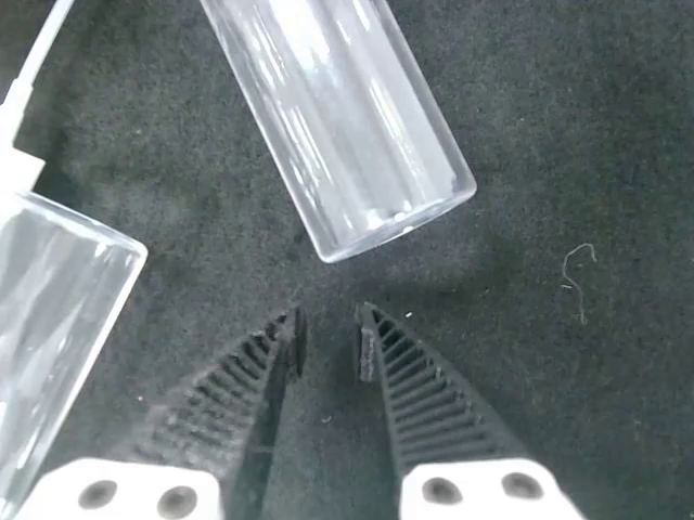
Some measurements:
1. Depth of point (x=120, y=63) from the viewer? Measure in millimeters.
The depth is 146 mm.
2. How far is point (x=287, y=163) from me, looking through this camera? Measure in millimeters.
I'd say 146 mm.
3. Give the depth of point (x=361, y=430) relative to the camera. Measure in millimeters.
I'd say 143 mm.
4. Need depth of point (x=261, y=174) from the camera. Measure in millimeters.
It's roughly 146 mm from the lens.
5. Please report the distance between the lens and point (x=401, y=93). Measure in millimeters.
The camera is 145 mm from point (x=401, y=93).
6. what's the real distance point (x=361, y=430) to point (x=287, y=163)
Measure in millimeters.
Roughly 81 mm in a straight line.
